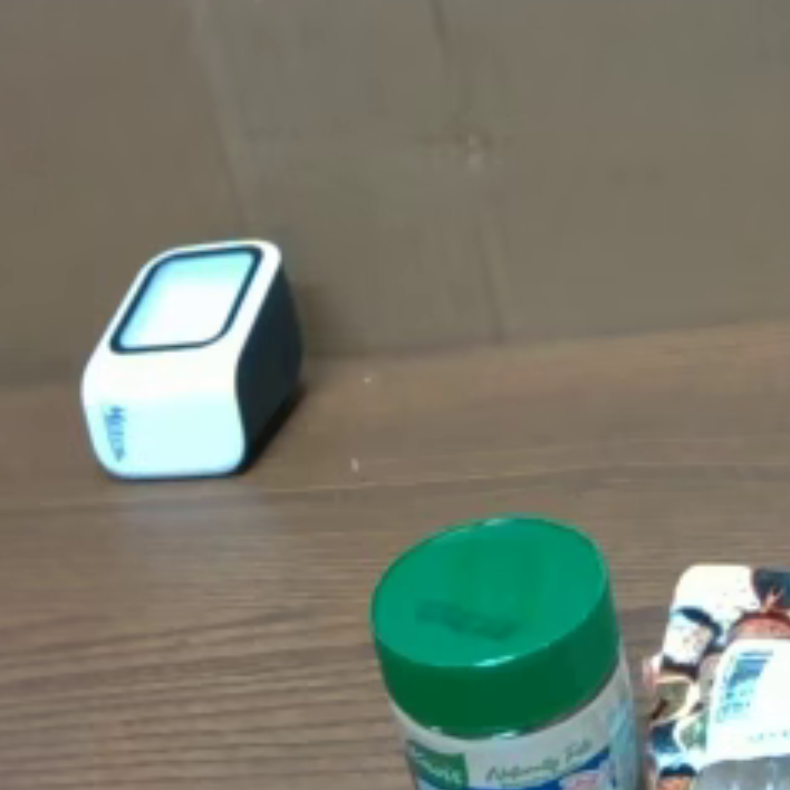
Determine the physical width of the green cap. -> 0.060 m
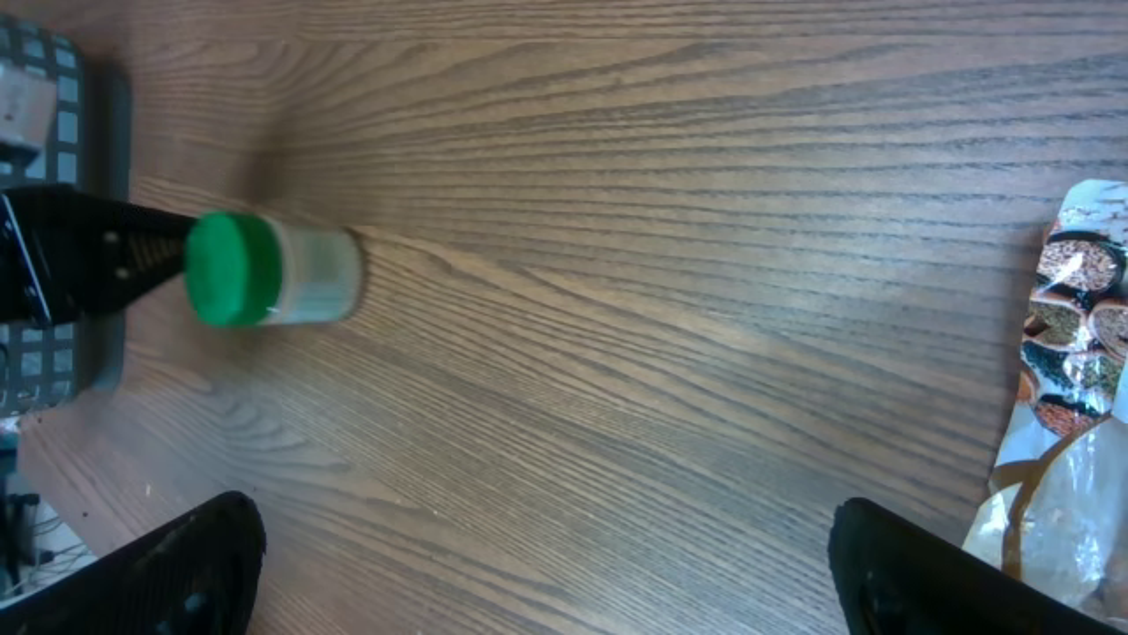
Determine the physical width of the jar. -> 0.061 m
